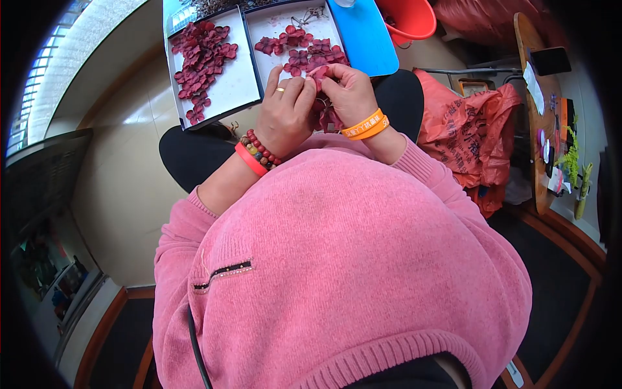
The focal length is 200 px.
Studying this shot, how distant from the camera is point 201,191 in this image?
0.872ft

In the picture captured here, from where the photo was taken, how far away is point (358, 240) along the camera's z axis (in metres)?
0.14

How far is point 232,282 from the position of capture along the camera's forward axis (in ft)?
0.40

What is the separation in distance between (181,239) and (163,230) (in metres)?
0.04

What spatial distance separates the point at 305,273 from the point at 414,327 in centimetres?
9.0

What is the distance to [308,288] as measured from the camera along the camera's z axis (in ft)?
0.43

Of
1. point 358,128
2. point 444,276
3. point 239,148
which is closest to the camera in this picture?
point 444,276

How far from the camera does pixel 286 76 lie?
40.0cm

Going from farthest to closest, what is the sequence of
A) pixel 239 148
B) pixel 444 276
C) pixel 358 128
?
pixel 239 148 > pixel 358 128 > pixel 444 276

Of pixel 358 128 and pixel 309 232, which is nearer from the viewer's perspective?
pixel 309 232

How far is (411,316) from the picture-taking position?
0.11 meters

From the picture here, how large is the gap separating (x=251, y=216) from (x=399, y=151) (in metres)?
0.20

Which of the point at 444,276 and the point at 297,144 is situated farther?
the point at 297,144

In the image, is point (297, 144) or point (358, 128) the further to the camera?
point (297, 144)

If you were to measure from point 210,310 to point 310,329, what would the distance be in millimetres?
71

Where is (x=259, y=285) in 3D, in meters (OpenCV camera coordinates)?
(-0.034, 0.060, 0.123)

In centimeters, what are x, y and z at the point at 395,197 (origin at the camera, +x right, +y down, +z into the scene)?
(7.0, 0.0, 15.1)

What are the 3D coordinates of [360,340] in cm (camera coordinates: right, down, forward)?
(3.3, 9.1, 9.9)

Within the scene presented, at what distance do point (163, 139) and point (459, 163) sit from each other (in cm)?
99.7

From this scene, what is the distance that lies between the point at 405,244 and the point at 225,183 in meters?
0.24

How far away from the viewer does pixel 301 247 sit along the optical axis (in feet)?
0.47

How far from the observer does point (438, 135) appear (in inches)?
21.81

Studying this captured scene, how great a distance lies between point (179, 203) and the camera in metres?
0.25
